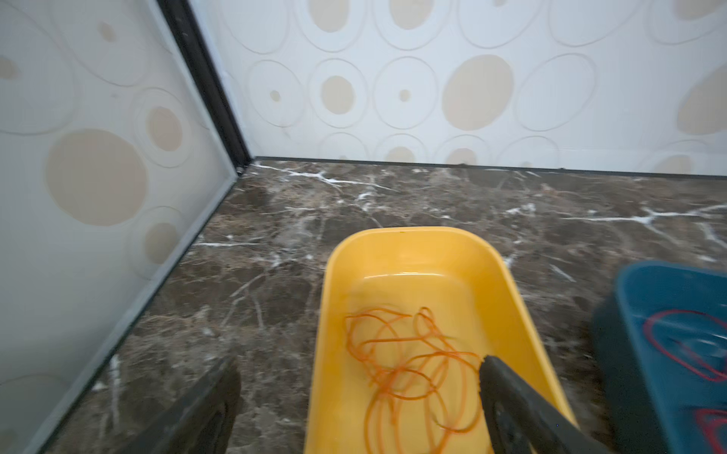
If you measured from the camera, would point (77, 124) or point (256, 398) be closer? It's point (256, 398).
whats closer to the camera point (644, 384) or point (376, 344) It looks like point (644, 384) is nearer.
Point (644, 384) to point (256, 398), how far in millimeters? Around 292 mm, point to point.
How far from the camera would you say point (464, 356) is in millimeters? 238 mm, roughly.
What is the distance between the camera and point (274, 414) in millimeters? Somewhere near 220 mm.
